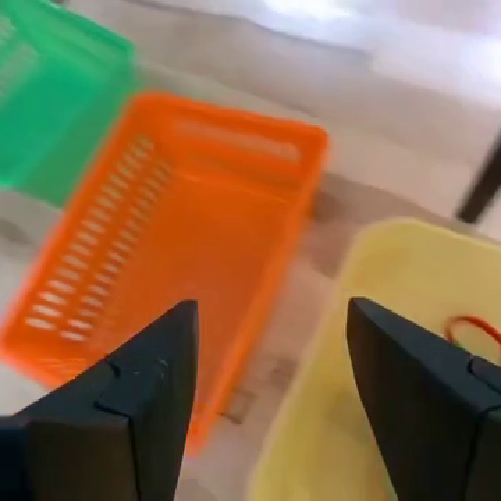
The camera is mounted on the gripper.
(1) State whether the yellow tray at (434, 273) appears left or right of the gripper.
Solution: right
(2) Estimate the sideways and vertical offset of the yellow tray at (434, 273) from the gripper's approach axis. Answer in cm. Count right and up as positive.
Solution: 8.6, -3.6
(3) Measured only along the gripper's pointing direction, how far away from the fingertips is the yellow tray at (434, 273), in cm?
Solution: 11.3
